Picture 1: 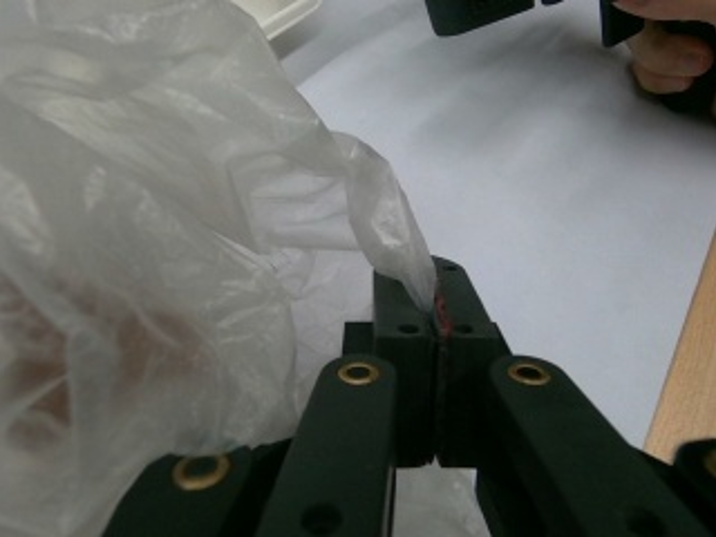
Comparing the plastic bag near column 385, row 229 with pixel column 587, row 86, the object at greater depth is pixel column 587, row 86.
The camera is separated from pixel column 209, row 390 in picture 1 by 13.2 cm.
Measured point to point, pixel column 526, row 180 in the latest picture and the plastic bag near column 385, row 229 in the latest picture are 10.7 cm apart.
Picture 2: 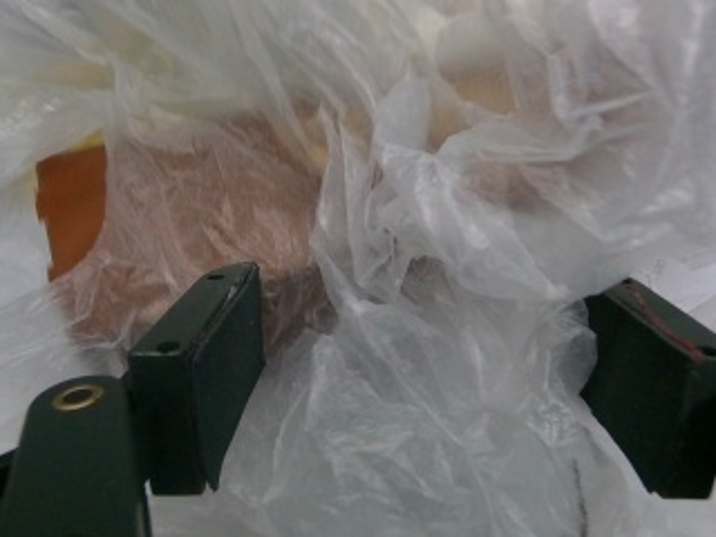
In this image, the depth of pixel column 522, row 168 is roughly 9.7 cm.
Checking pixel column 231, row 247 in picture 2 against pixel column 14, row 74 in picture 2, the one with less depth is pixel column 231, row 247 in picture 2.
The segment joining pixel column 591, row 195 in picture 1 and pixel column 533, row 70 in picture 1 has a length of 8.4 cm.
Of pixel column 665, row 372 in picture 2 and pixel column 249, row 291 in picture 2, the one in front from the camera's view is pixel column 665, row 372 in picture 2.
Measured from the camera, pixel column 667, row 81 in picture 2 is 8.8 cm away.
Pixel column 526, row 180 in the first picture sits 20.3 cm from the camera.
